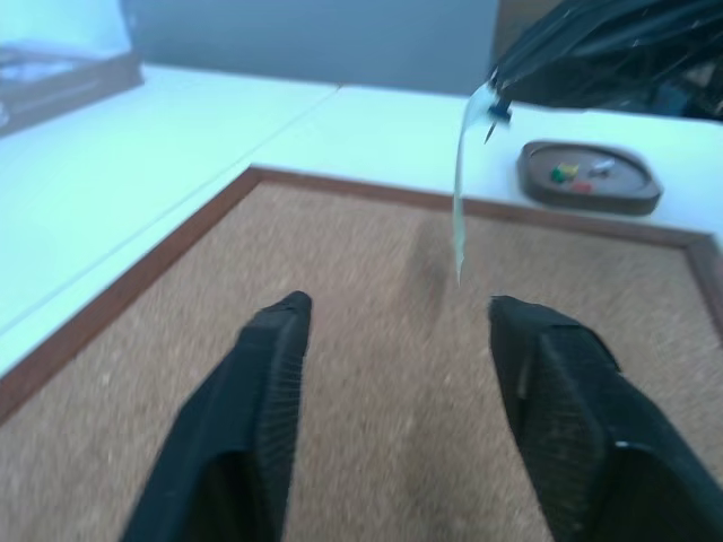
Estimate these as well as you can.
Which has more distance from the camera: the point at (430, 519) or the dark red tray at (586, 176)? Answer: The dark red tray at (586, 176).
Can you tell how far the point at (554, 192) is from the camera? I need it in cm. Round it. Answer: 30 cm.
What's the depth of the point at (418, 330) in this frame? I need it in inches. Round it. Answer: 8 in.
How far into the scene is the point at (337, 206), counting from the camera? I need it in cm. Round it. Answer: 28 cm.
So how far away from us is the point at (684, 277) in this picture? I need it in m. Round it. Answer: 0.23 m.
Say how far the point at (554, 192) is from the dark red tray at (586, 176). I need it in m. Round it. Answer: 0.04 m.
